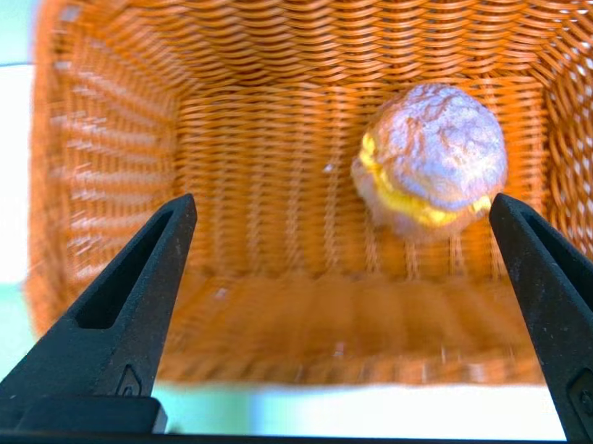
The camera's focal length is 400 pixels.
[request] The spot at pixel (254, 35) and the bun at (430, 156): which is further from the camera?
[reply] spot at pixel (254, 35)
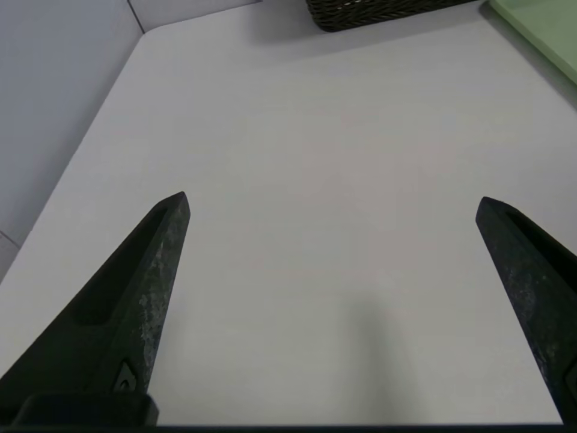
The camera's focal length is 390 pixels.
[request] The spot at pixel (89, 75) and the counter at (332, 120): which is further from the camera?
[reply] spot at pixel (89, 75)
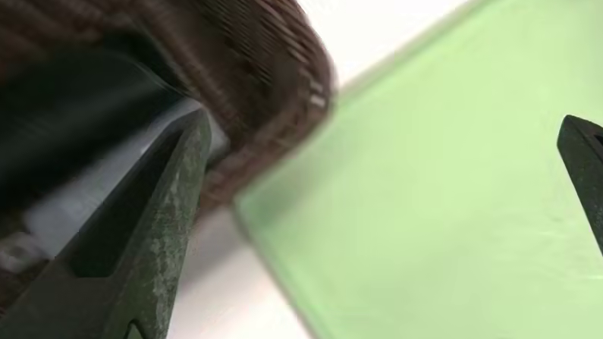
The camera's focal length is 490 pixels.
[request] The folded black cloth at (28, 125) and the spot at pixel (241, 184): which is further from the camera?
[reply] folded black cloth at (28, 125)
